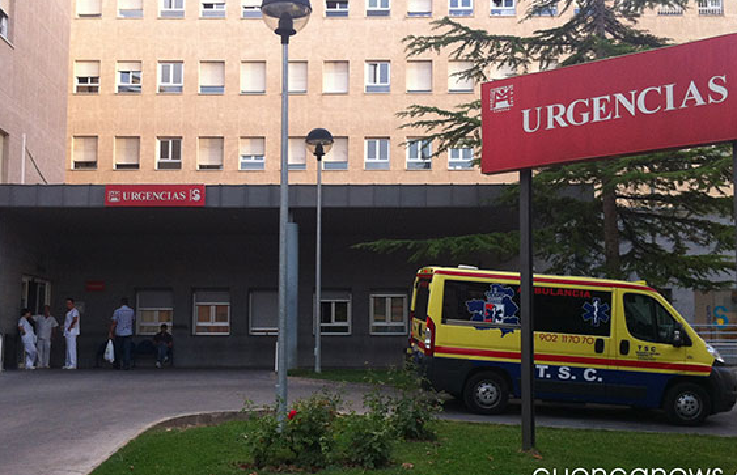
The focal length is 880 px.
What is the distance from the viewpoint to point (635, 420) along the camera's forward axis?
14.3m

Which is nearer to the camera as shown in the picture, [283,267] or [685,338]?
[283,267]

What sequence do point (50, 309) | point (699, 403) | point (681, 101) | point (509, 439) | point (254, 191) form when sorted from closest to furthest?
1. point (681, 101)
2. point (509, 439)
3. point (699, 403)
4. point (254, 191)
5. point (50, 309)

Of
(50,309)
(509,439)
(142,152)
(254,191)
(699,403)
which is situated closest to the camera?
(509,439)

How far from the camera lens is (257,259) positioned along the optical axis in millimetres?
28687

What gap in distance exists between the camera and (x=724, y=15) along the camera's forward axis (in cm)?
3618

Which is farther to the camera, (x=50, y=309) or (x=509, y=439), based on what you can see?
(x=50, y=309)

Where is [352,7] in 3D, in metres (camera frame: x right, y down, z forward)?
(-0.65, -9.52, 36.28)

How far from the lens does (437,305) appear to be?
14.2 metres

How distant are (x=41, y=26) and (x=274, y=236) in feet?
31.0

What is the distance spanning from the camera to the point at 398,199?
864 inches

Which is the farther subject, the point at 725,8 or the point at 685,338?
the point at 725,8

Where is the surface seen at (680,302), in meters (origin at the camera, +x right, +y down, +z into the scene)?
(10.91, 2.29, 30.74)

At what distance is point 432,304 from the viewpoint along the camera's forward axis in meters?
14.2

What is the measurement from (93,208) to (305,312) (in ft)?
27.1

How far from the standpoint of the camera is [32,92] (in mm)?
25801

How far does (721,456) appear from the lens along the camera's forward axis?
10.4 meters

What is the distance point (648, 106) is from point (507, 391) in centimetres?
622

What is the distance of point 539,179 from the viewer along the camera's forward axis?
18296 mm

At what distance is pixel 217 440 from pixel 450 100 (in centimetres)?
2758

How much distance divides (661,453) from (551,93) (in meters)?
4.39

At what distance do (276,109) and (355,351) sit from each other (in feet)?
39.8

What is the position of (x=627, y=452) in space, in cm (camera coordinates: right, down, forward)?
(301, 250, 1023)
